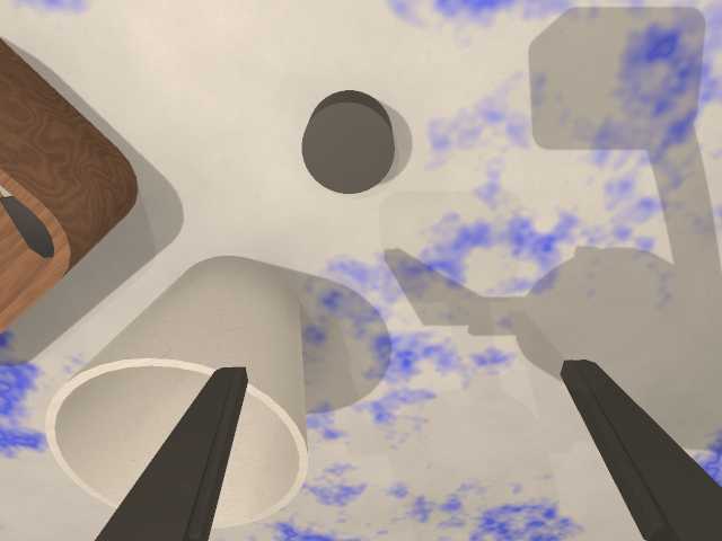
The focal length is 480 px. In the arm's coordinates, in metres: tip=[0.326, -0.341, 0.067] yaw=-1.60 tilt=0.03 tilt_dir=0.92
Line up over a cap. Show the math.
Cap: at (349, 142)
Spot straight below the gripper: (388, 193)
Offset right in the image ~ -0.015 m
Offset up in the image ~ 0.028 m
Image right, in the arm's axes = (cos(yaw), sin(yaw)) = (cos(-1.60), sin(-1.60)) = (-0.029, -1.000)
Image up, in the arm's axes = (-sin(yaw), cos(yaw)) = (1.000, -0.029)
Move = offset right * image right + offset up * image up = -0.015 * (-0.029, -1.000) + 0.028 * (1.000, -0.029) = (0.028, 0.014) m
Goal = tip + move = (0.326, -0.341) + (0.028, 0.014) = (0.354, -0.327) m
Distance to move = sqrt(0.028**2 + 0.014**2) = 0.031 m
Lined up already (within 0.02 m)? 0.031 >= 0.02, so no
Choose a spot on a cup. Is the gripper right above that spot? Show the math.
Cup: at (152, 400)
Spot straight below the gripper: (388, 193)
Offset right in the image ~ -0.101 m
Offset up in the image ~ -0.076 m
Image right, in the arm's axes = (cos(yaw), sin(yaw)) = (cos(-1.60), sin(-1.60)) = (-0.029, -1.000)
Image up, in the arm's axes = (-sin(yaw), cos(yaw)) = (1.000, -0.029)
Move = offset right * image right + offset up * image up = -0.101 * (-0.029, -1.000) + (-0.076) * (1.000, -0.029) = (-0.073, 0.103) m
Goal = tip + move = (0.326, -0.341) + (-0.073, 0.103) = (0.253, -0.238) m
Distance to move = sqrt((-0.073)**2 + 0.103**2) = 0.126 m
Lined up (within 0.02 m)? 0.126 >= 0.02, so no
